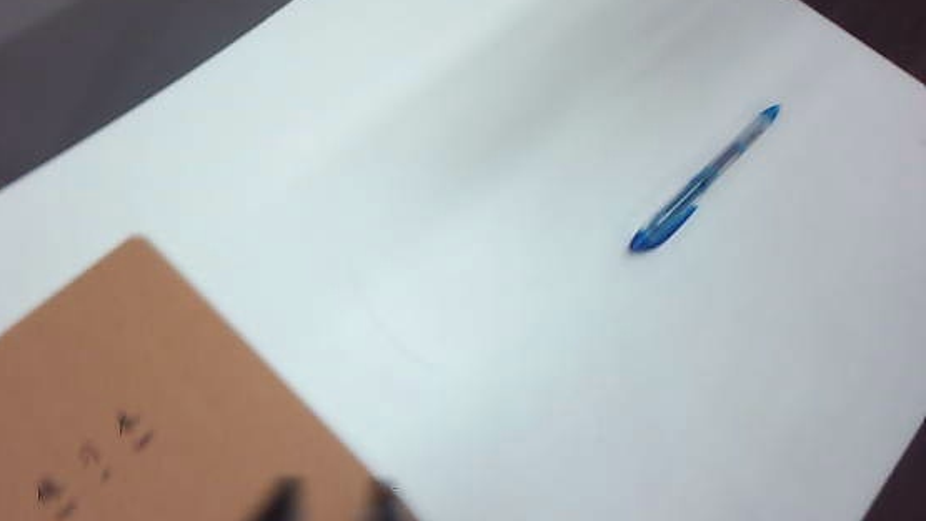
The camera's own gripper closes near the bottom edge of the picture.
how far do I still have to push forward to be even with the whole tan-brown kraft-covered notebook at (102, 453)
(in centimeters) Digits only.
19.5
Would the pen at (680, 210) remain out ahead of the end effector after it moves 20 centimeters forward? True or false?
true
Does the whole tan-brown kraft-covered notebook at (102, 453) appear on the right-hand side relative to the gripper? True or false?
false
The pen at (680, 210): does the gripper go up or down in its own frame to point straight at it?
down
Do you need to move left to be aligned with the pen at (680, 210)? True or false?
false
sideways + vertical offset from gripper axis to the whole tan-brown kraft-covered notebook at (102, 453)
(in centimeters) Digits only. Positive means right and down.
(-13.9, 20.1)
